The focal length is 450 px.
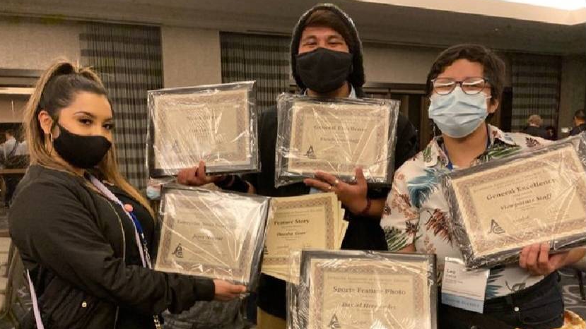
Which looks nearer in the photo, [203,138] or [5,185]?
[203,138]

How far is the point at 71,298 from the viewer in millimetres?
1008

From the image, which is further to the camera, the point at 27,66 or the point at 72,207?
the point at 27,66

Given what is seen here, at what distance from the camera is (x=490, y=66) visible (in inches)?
42.0

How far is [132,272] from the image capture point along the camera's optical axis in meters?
1.03

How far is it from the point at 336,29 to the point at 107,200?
731mm

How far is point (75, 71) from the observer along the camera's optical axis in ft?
3.77

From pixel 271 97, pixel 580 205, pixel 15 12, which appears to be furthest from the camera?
pixel 271 97

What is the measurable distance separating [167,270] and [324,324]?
1.31ft

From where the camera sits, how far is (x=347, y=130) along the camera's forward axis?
3.67 feet

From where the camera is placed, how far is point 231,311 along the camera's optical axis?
2911 millimetres

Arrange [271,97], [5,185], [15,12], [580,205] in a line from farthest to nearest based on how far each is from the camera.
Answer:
[271,97] → [15,12] → [5,185] → [580,205]

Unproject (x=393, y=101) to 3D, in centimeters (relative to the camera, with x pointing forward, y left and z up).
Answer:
(112, -25, 16)

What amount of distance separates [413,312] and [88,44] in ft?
14.1

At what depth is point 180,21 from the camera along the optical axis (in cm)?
451

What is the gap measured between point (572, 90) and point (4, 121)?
6.98m

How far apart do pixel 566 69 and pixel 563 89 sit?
279mm

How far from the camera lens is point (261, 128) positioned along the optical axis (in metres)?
1.32

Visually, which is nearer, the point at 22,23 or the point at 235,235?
the point at 235,235

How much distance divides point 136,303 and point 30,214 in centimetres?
30

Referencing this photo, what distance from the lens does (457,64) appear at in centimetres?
107

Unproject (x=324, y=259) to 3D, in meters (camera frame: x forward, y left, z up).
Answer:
(1.02, -0.07, -0.21)

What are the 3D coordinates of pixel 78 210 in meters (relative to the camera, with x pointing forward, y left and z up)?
(1.00, 0.47, -0.10)
